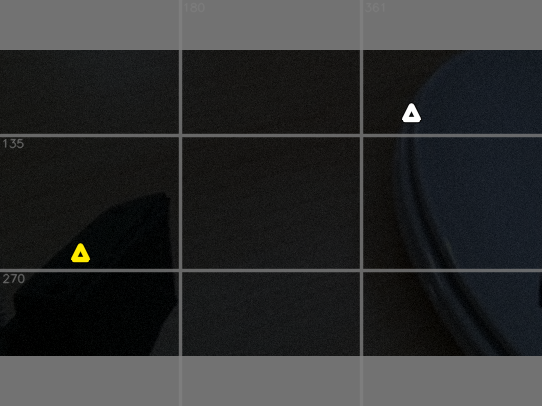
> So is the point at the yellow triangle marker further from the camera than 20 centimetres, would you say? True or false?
false
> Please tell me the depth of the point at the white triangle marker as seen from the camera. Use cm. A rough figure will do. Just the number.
19
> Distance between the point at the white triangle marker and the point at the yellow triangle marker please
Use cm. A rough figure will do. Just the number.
15
